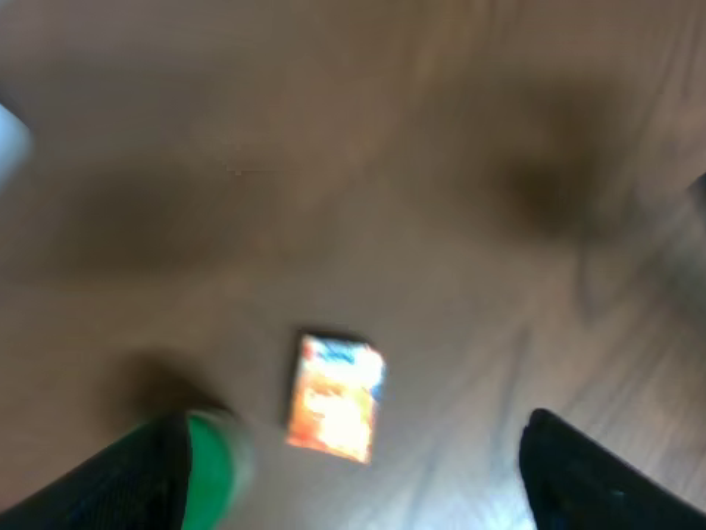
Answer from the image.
What is the direct line distance between pixel (125, 452) and pixel (572, 145) (inches)? Round it. Tell me briefly.

distance from pixel (125, 452) to pixel (572, 145) is roughly 16 in

the camera and pixel (125, 452) less than 5.7 in apart? Answer yes or no.

Yes.

How much distance lies between pixel (287, 320) and pixel (659, 398), point to point (inches)? Round it. Tell me briefly.

The straight-line distance between pixel (287, 320) and pixel (659, 398) is 11 in.

Which object has the greater depth, pixel (287, 320) or pixel (350, 25)? Tell me briefly.

Between pixel (287, 320) and pixel (350, 25), the more distant from the lens is pixel (350, 25).

So how far is pixel (165, 187) from pixel (343, 334) (inches)? Round it. Tell me briefly.

The estimated distance from pixel (343, 334) to pixel (165, 187) is 7 in.

Please tell me the depth of pixel (343, 334) as seen from the camera. [inches] Round it. Tell me briefly.

The estimated depth of pixel (343, 334) from the camera is 14 in.

Pixel (572, 145): more than 7 in from the lens or not? Answer yes or no.

Yes.

the depth at pixel (659, 398) (inches)? Round it. Tell me briefly.

Measured from the camera, pixel (659, 398) is 14 in away.

